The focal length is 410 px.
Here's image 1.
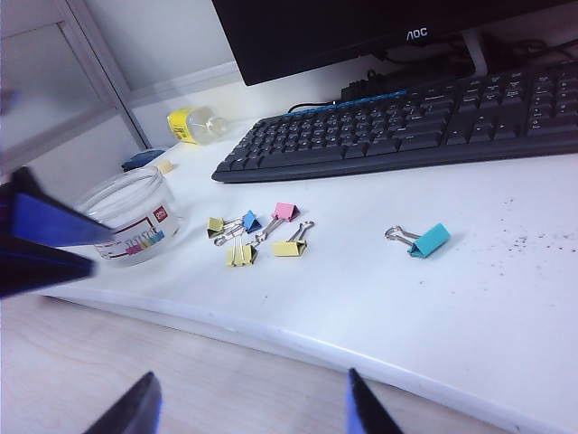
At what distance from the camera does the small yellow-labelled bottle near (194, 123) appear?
approx. 71.2 centimetres

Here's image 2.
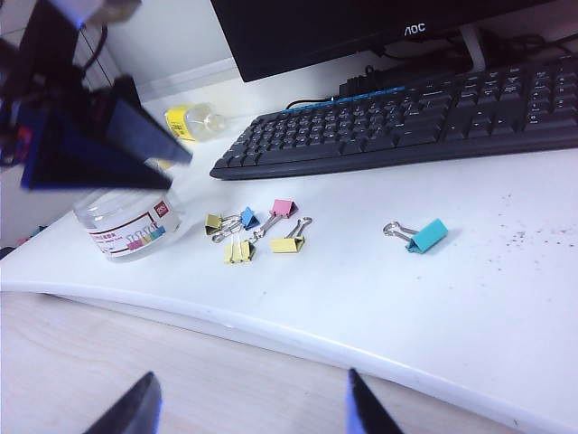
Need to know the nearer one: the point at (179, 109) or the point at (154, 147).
the point at (154, 147)

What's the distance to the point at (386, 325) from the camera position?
approx. 23.9 centimetres

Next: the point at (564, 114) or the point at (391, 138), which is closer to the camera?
the point at (564, 114)

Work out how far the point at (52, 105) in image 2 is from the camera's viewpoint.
approx. 24.2 centimetres

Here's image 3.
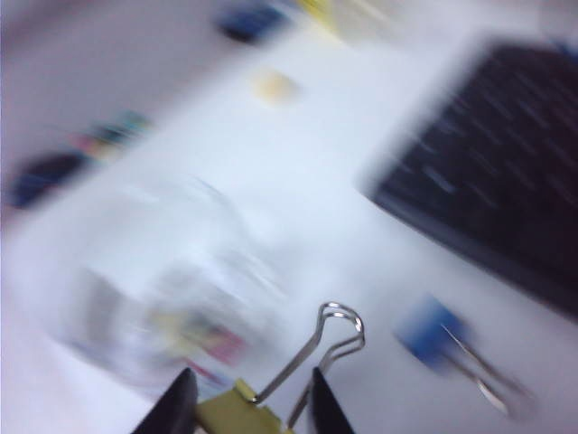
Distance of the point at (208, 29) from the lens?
approx. 63.8 centimetres

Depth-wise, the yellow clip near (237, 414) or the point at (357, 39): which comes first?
the yellow clip near (237, 414)

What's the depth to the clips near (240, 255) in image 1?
approx. 36.0 centimetres

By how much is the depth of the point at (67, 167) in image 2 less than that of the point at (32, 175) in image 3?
23.8 centimetres

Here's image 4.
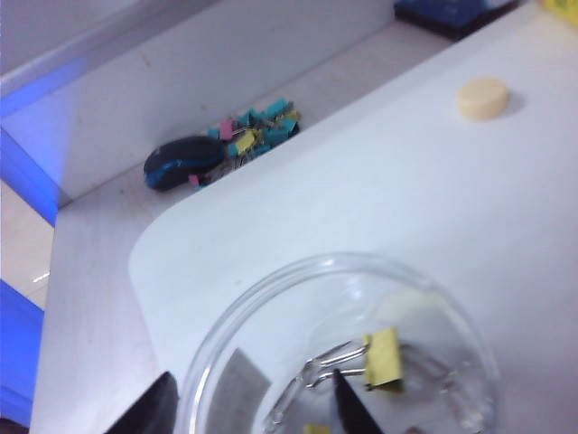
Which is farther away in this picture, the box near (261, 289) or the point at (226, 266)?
the point at (226, 266)

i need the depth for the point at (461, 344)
approx. 18.4 centimetres

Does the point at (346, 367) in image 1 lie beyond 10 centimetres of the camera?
yes

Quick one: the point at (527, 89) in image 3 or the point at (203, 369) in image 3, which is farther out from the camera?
the point at (527, 89) in image 3

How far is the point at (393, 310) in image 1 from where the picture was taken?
approx. 25.0 centimetres

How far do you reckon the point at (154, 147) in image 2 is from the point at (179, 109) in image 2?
approx. 45.2 centimetres

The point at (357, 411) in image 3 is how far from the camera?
approx. 18.5 centimetres

